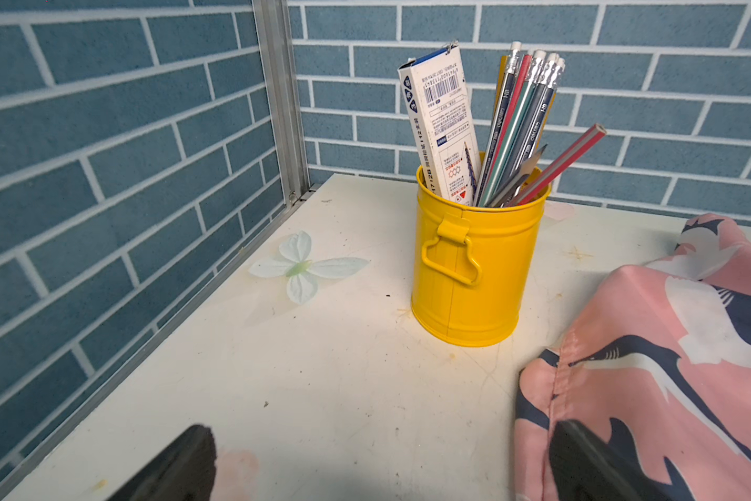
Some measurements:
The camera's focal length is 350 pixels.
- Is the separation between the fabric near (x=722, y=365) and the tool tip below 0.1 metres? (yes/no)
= No
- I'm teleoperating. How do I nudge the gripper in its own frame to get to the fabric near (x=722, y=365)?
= Right: 0.218 metres, then down: 0.093 metres, then forward: 0.100 metres
